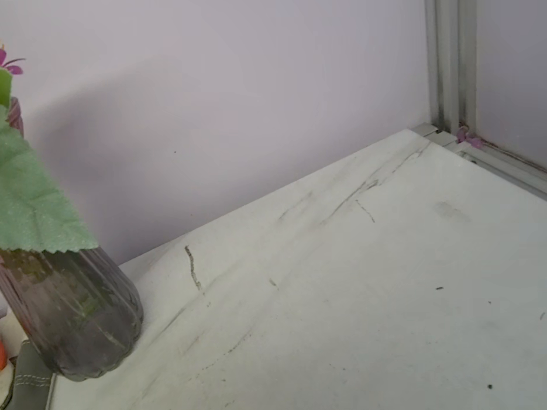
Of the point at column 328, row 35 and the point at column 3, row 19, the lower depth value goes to the point at column 3, row 19.
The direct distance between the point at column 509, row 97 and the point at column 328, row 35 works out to 19 centimetres.
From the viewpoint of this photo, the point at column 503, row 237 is 35 centimetres away.
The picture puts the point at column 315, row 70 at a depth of 45 centimetres.
